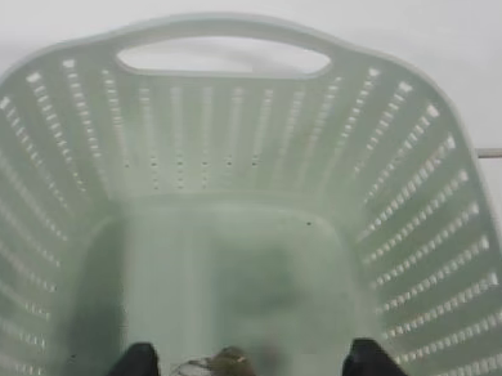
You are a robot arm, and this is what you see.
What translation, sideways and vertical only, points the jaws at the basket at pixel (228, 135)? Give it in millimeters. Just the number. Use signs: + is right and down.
[-5, -6]

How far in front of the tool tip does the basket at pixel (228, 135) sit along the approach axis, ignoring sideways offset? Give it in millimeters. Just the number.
131

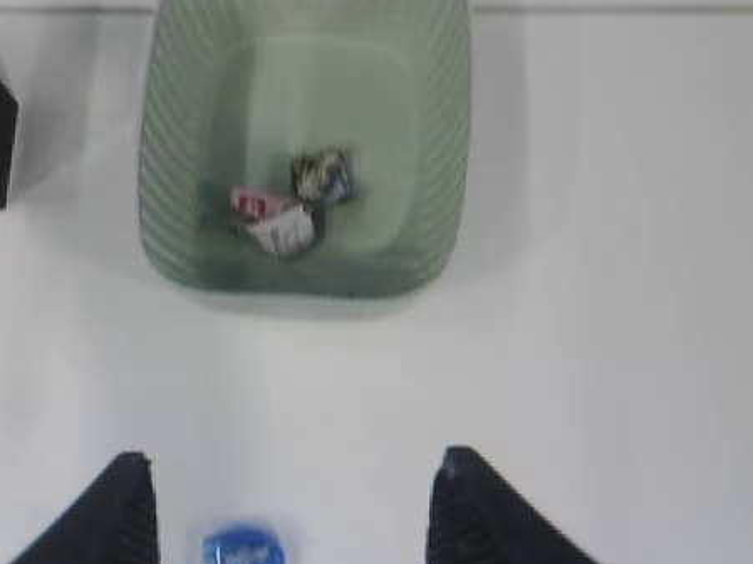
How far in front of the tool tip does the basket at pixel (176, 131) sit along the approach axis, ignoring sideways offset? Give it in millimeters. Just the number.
347

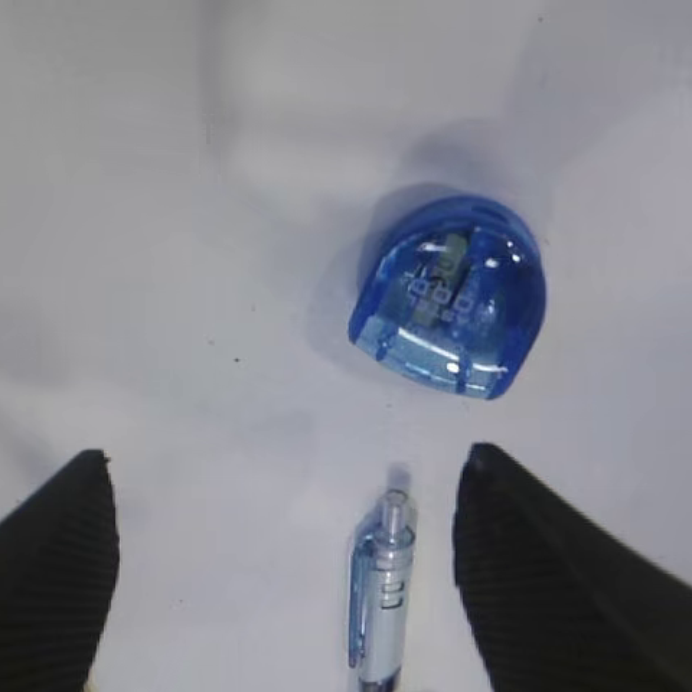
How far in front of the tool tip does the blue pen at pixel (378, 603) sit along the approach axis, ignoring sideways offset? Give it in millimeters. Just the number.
39

